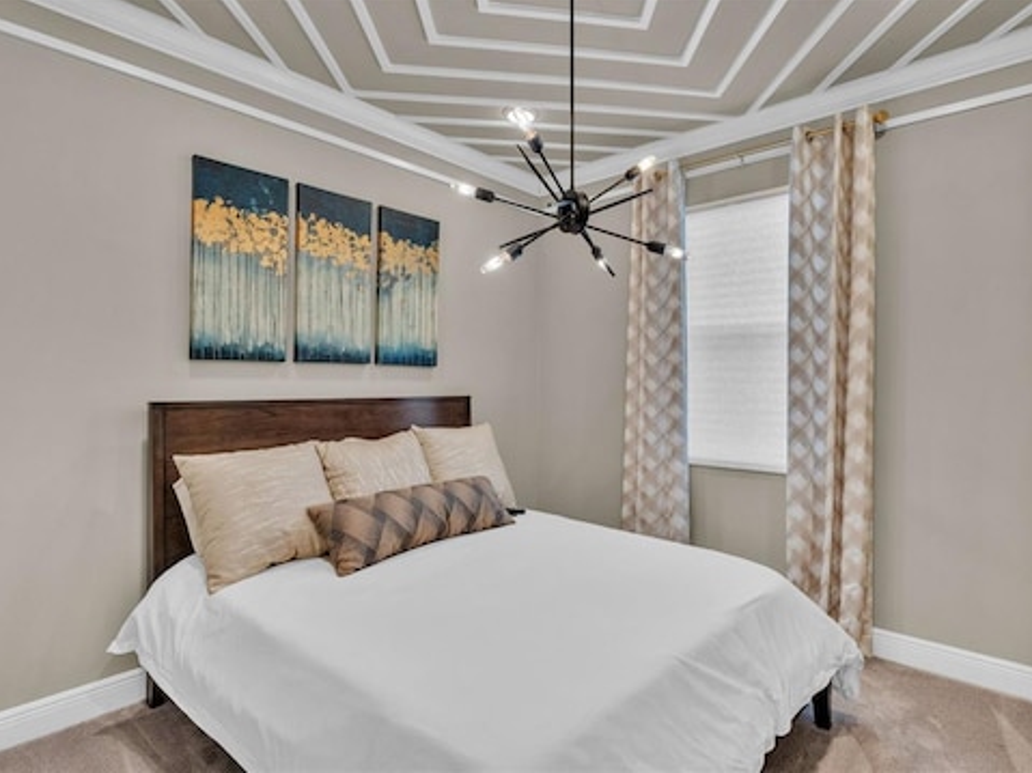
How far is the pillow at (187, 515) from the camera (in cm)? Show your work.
Opposite edges: (177, 479), (200, 552)
Real span: about 29.5 cm
Span in the image = sqrt((200 - 177)^2 + (552 - 479)^2) = 77 px
Focal length: about 590 px
Depth = focal length * real span / span in the image = 590 * 29.5 / 77 = 226.0 cm
